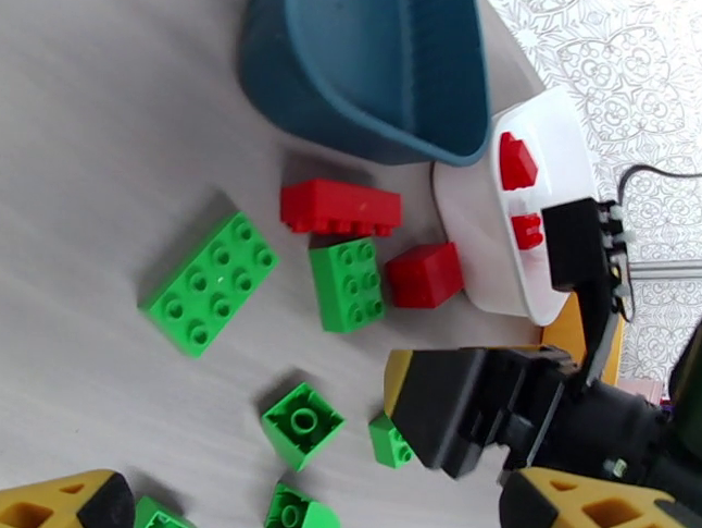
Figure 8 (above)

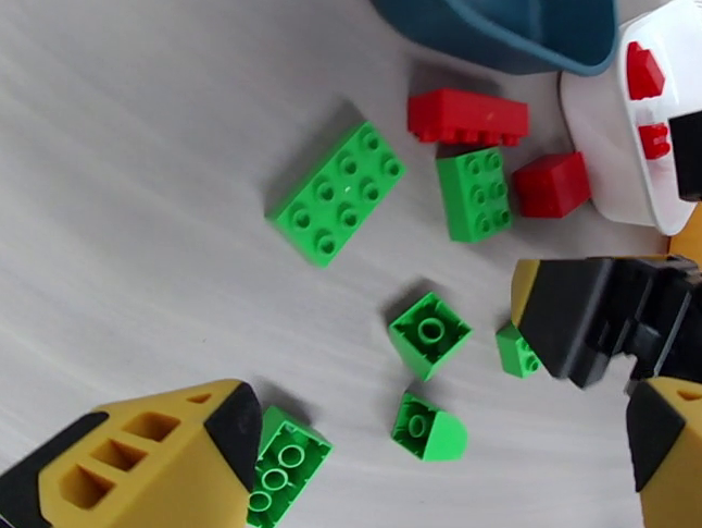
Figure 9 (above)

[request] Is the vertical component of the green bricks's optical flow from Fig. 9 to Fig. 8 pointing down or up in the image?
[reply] Down
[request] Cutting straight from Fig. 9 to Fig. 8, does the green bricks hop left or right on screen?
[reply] Left
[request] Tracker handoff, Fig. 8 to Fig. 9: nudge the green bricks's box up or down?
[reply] Up
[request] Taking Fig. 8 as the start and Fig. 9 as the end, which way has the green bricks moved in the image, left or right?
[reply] Right
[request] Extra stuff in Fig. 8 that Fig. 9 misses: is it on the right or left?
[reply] Right
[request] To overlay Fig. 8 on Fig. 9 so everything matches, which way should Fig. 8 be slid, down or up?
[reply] Up
